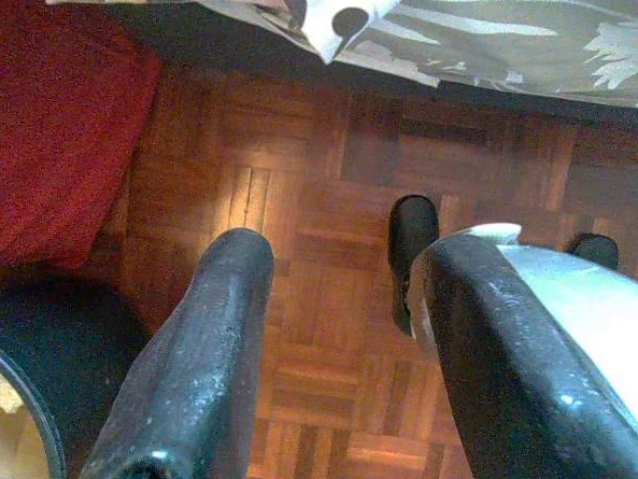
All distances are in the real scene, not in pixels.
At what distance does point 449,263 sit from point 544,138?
624 mm

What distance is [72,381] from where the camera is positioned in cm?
46.9

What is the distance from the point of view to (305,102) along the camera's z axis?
24.38 inches

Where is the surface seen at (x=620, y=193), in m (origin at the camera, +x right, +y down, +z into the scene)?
(0.437, -0.067, 0.626)

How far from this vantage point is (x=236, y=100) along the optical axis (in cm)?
62.1

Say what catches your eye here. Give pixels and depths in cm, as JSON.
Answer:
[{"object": "wood parquet floor", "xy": [326, 297], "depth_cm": 65.7}]

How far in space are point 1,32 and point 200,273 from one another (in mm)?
386

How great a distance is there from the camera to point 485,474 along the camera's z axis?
0.231 feet

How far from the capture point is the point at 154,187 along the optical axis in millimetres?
646

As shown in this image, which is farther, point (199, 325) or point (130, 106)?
point (130, 106)

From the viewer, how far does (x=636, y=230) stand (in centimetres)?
63.2

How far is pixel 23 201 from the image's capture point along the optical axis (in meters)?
0.453

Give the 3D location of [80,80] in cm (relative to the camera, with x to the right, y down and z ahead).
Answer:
(-24.9, -16.6, 44.4)

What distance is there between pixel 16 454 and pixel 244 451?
711mm

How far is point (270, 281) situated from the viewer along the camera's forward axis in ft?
0.313

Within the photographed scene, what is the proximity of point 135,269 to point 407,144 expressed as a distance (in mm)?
450

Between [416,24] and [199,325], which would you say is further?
[416,24]

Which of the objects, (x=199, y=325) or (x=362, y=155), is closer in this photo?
(x=199, y=325)
